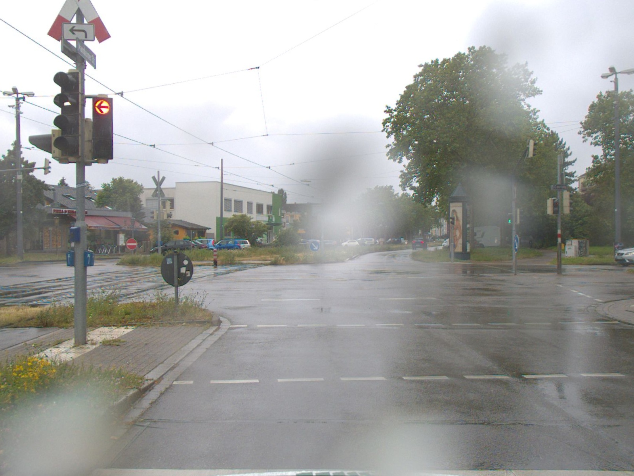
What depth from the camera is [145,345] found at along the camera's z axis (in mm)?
8800

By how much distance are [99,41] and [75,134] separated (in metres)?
4.77

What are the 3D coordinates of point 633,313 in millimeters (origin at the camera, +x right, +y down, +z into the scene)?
(6397, 1444, 12975)

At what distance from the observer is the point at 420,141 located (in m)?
50.4

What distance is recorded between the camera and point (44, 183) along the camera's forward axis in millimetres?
50998

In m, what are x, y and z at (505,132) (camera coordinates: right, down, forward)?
(14.13, -7.52, 48.07)

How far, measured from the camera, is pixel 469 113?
52395 millimetres

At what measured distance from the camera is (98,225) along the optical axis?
195ft

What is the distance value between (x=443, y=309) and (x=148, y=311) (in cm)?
616

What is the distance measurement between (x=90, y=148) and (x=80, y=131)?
498 millimetres

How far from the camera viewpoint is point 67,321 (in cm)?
1084

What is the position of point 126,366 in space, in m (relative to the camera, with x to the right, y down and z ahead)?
(-1.95, 1.25, 6.54)

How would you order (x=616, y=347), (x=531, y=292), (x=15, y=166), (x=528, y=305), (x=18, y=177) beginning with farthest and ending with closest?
1. (x=15, y=166)
2. (x=18, y=177)
3. (x=531, y=292)
4. (x=528, y=305)
5. (x=616, y=347)

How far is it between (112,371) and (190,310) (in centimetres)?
471

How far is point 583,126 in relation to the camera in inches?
1637

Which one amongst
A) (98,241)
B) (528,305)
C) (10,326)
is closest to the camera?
(10,326)

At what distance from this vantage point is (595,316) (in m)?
12.7

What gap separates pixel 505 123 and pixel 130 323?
41.3m

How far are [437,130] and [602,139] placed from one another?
12619 millimetres

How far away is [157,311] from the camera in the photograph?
11114 millimetres

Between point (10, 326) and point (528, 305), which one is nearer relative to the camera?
point (10, 326)

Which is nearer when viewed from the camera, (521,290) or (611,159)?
(521,290)

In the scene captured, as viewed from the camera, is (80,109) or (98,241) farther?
(98,241)
